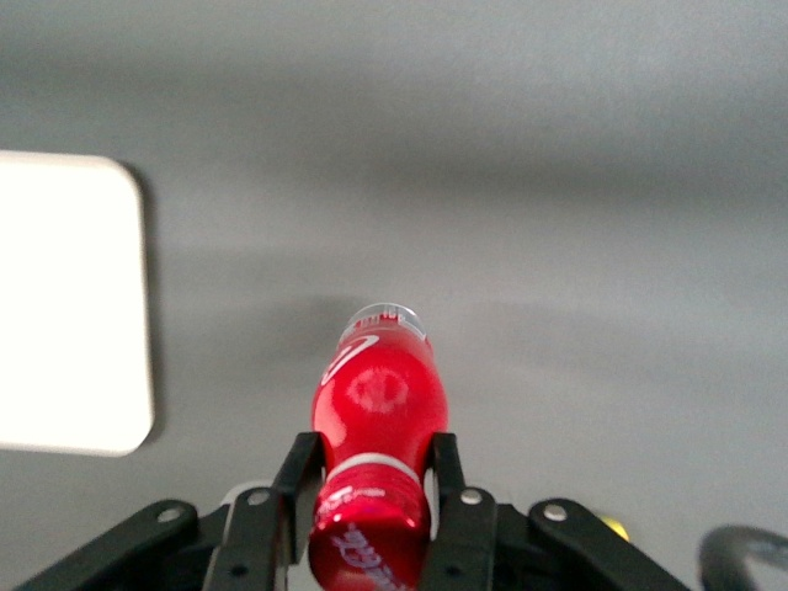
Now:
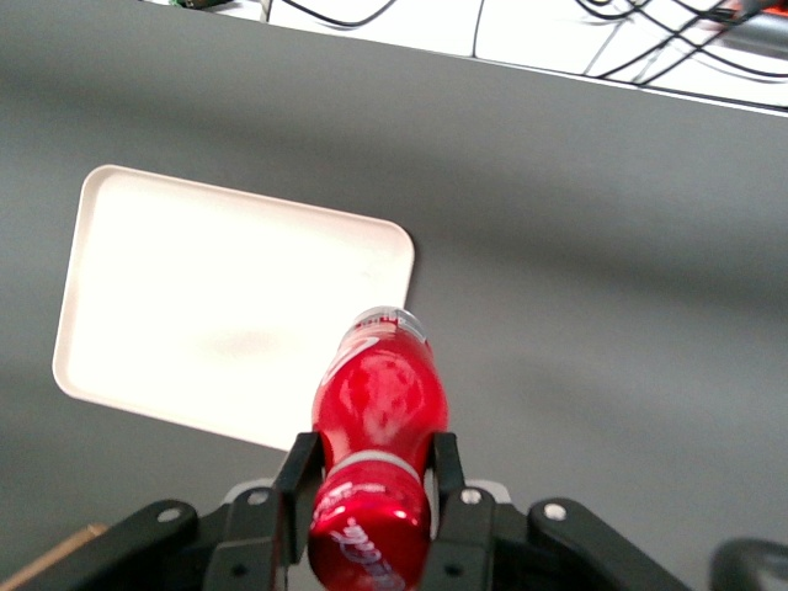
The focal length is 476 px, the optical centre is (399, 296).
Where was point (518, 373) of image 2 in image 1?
[294, 305]
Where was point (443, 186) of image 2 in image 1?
[157, 89]
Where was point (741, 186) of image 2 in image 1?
[524, 31]
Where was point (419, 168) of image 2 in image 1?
[121, 69]
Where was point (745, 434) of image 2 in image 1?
[563, 336]
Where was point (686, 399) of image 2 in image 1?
[491, 307]
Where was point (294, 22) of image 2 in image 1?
out of view
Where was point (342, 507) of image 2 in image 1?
moved
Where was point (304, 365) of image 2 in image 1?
[53, 332]
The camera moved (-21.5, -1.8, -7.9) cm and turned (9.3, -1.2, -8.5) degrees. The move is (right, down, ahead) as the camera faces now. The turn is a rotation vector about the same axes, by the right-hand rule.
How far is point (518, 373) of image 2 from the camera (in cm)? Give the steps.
Match in image 1: (294, 305)
Lens distortion: small
Corrected for the turn = (294, 305) rotated by (-9.3, 1.2, 8.5) degrees = (297, 368)
Disparity in x = 297 - 518 = -221 px
Pixels from centre = 297 - 399 = -102 px
Depth = (focal length * move right - pixels from centre * move ahead) / disparity = (476 * (-21.5) - (-102) * (-7.9)) / (-221) = (-10234 - 805.8) / (-221) = -11039.8 / (-221) = 50.0 cm
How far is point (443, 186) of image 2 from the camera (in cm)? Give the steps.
Match in image 1: (157, 89)
Lens distortion: small
Corrected for the turn = (157, 89) rotated by (-9.3, 1.2, 8.5) degrees = (209, 147)
Disparity in x = 209 - 443 = -234 px
Pixels from centre = 209 - 399 = -190 px
Depth = (focal length * move right - pixels from centre * move ahead) / disparity = (476 * (-21.5) - (-190) * (-7.9)) / (-234) = (-10234 - 1501) / (-234) = -11735 / (-234) = 50.1 cm
